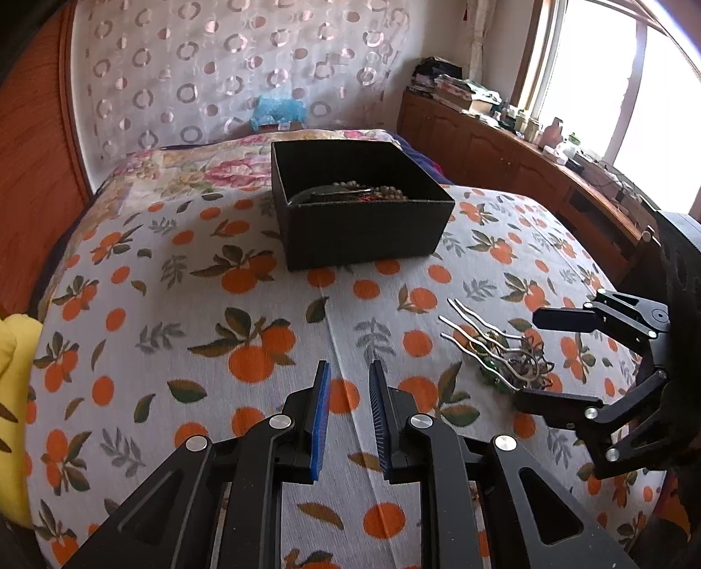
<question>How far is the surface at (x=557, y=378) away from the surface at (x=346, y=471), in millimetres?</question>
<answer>about 177 mm</answer>
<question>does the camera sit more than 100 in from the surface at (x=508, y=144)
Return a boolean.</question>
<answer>false</answer>
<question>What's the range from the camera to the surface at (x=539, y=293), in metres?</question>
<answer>about 0.229 m</answer>
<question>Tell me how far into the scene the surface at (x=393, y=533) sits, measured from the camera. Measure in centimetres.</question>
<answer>about 9.3 cm</answer>
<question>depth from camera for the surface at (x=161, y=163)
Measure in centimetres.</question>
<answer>about 90.2 cm</answer>
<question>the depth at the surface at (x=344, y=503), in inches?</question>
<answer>about 4.1 in</answer>
